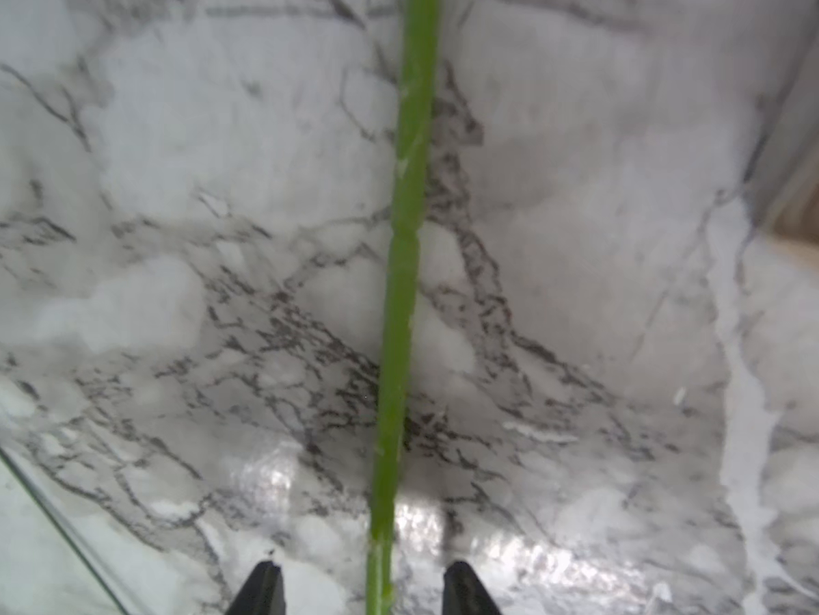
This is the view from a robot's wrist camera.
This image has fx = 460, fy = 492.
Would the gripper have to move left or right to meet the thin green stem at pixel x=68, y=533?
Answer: Left
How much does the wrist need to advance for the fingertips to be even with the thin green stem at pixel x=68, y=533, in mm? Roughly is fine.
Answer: 16 mm
